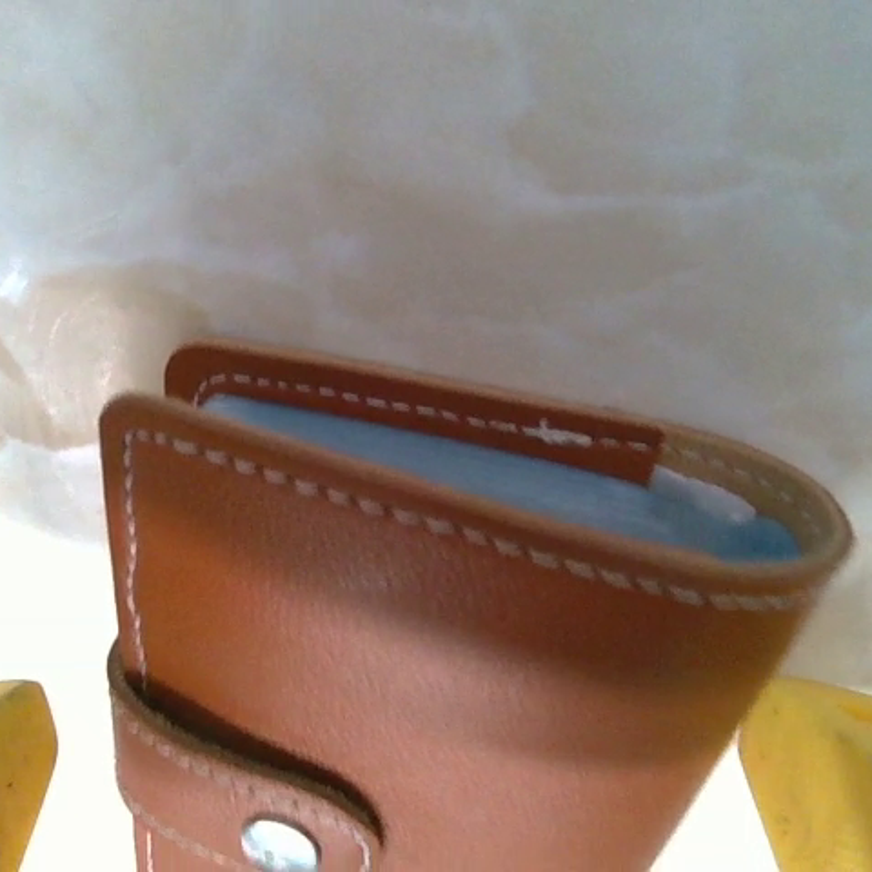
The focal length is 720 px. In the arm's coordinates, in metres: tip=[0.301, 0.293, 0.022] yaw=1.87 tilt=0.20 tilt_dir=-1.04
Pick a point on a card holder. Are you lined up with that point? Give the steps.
Card holder: at (449, 616)
Going straight down, the gripper lands at: (399, 713)
Gap right in the image ≈ 0.007 m
Gap up in the image ≈ 0.029 m
Image right, in the arm's axes = (cos(yaw), sin(yaw)) = (cos(1.87), sin(1.87)) = (-0.295, 0.956)
Image up, in the arm's axes = (-sin(yaw), cos(yaw)) = (-0.956, -0.295)
Move = gap right × image right + gap up × image up = 0.007 × (-0.295, 0.956) + 0.029 × (-0.956, -0.295) = (-0.030, -0.002) m
Goal = tip + move = (0.301, 0.293) + (-0.030, -0.002) = (0.271, 0.291) m
Length of the move = √((-0.030)² + (-0.002)²) = 0.030 m
Lined up (within 0.02 m)? 0.030 ≥ 0.02, so no
